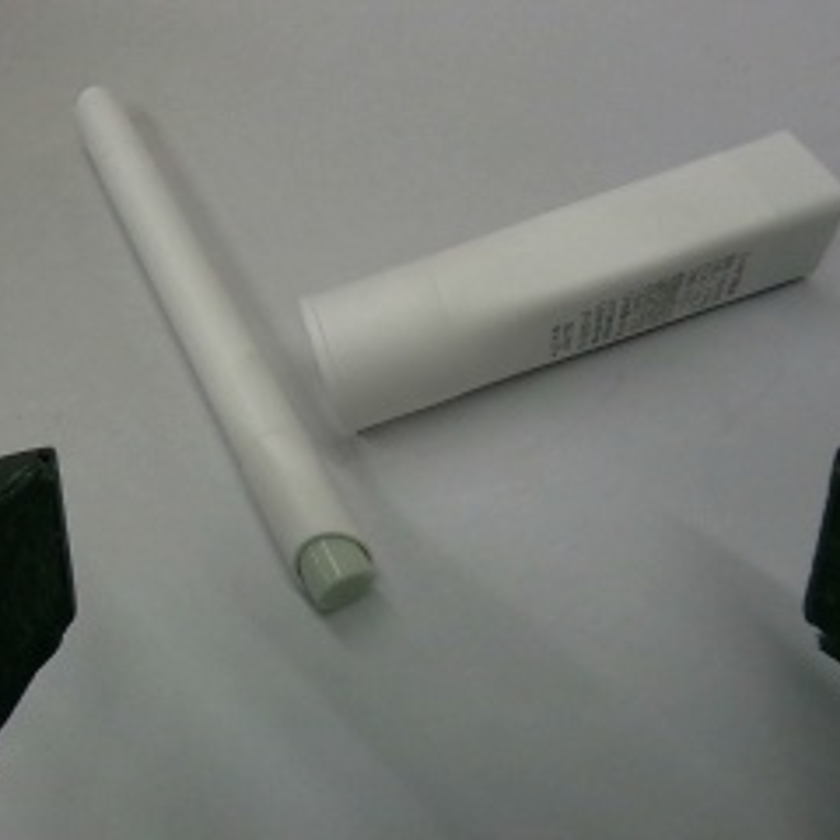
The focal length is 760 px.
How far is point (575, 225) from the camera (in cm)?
12.4
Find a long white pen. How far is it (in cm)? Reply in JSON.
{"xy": [299, 502], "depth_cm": 11.9}
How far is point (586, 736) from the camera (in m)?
0.104
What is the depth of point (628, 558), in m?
0.116
